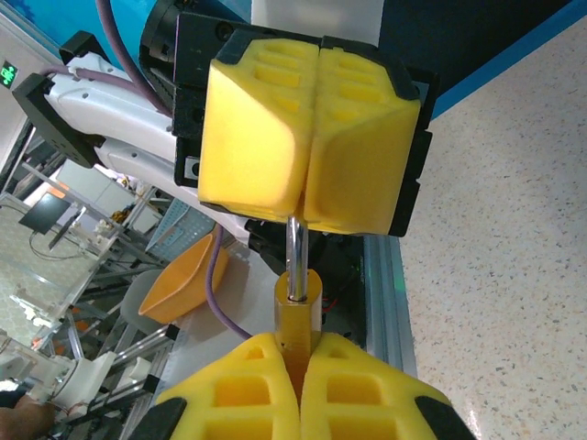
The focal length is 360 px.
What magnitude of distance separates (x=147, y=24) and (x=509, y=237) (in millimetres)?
335

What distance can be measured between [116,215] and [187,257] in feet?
10.11

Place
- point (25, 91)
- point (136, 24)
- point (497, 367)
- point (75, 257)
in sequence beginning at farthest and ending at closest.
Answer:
point (75, 257), point (136, 24), point (25, 91), point (497, 367)

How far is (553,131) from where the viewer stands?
0.37 metres

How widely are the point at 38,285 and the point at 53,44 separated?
272.3 centimetres

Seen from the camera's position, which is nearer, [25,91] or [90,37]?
[25,91]

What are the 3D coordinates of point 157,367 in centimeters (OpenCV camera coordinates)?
(-29.2, 30.4, 75.7)

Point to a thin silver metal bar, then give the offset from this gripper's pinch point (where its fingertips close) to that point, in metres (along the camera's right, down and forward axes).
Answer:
[294, 252], offset (-0.001, -0.028, -0.015)

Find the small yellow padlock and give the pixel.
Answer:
(295, 321)

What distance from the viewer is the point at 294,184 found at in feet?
0.21

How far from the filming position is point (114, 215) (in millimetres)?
3548

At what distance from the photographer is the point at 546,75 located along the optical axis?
429 millimetres

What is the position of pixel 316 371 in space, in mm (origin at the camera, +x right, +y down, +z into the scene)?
(4, 30, 72)

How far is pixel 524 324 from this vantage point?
0.28 meters

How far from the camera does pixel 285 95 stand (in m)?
0.07

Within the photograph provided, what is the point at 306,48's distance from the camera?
103mm

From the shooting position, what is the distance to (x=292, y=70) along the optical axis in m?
0.09

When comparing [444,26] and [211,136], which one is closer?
[211,136]

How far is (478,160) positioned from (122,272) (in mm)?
3614
